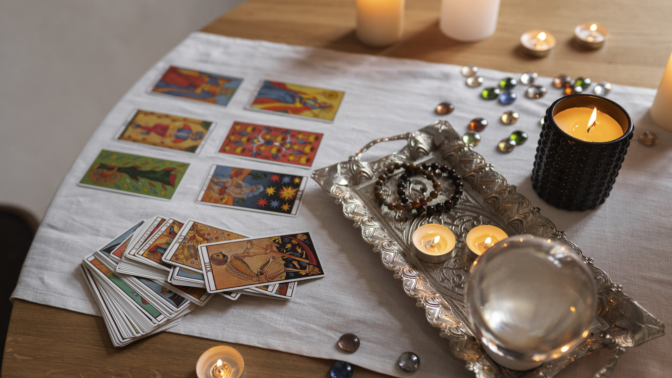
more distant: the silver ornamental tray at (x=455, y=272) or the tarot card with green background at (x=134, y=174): the tarot card with green background
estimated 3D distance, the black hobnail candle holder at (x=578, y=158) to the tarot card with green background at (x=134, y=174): 44.9 cm
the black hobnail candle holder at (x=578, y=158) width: 8.0 cm
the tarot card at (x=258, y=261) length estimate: 10.8 cm
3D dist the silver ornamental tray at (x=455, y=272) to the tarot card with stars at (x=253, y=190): 22.7 cm
